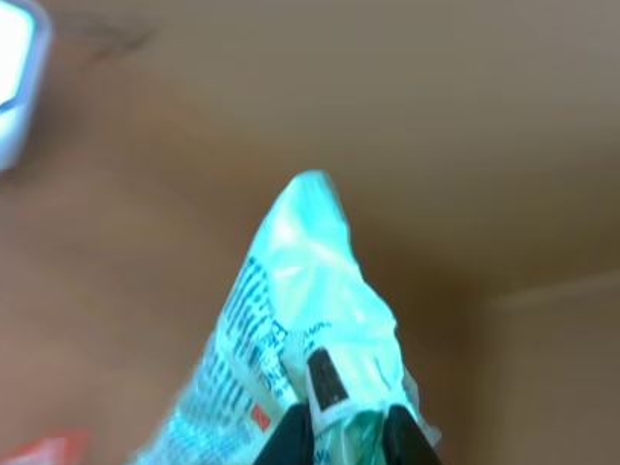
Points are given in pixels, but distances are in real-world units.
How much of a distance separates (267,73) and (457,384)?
490 millimetres

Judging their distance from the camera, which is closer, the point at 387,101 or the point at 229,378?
the point at 229,378

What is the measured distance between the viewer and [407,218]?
0.70 metres

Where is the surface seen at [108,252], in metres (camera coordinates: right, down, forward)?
(-0.184, 0.019, 0.473)

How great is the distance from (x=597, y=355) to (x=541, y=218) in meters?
0.20

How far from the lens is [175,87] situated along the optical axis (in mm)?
565

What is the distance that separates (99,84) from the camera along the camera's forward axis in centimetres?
51.5

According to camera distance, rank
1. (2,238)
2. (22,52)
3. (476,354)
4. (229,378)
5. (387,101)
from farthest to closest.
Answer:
(476,354) > (387,101) > (2,238) > (22,52) > (229,378)

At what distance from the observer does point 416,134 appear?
551 millimetres

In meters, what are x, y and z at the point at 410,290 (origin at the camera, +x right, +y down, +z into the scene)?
(0.144, 0.082, 0.688)

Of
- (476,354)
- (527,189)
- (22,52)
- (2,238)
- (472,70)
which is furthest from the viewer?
(476,354)

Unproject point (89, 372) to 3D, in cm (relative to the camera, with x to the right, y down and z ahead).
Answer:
(-18.7, 12.0, 43.3)

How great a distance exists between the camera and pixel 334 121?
566 millimetres

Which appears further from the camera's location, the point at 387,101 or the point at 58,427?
the point at 387,101

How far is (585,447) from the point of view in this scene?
57.8 cm

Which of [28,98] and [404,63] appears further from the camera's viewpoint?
[404,63]

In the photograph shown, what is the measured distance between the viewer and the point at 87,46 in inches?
20.47

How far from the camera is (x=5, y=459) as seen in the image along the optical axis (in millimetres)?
384

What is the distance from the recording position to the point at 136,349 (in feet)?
1.51

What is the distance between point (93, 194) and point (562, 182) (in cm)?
50.0

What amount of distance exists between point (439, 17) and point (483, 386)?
0.53 meters

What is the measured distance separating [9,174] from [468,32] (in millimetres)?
414

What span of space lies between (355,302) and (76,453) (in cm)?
40.6
